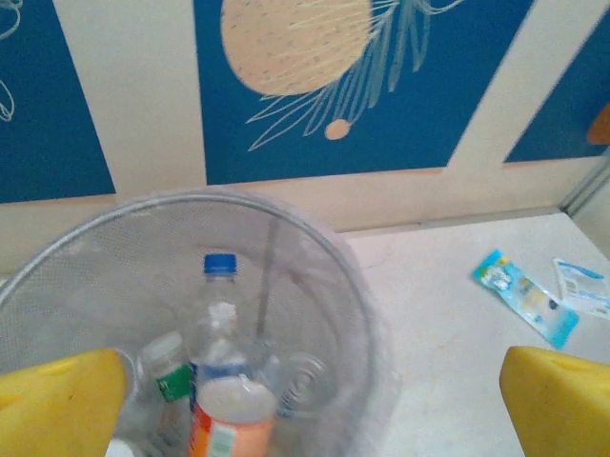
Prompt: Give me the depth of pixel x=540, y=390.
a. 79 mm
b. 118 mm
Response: a. 79 mm

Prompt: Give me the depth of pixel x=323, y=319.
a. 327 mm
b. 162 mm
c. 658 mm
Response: a. 327 mm

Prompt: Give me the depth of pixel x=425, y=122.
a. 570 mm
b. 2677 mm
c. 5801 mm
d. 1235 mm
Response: a. 570 mm

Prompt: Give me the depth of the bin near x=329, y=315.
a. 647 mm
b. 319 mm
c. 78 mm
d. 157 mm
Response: b. 319 mm

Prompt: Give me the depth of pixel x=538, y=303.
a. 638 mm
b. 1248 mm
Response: a. 638 mm

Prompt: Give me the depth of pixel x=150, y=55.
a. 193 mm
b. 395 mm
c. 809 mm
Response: b. 395 mm

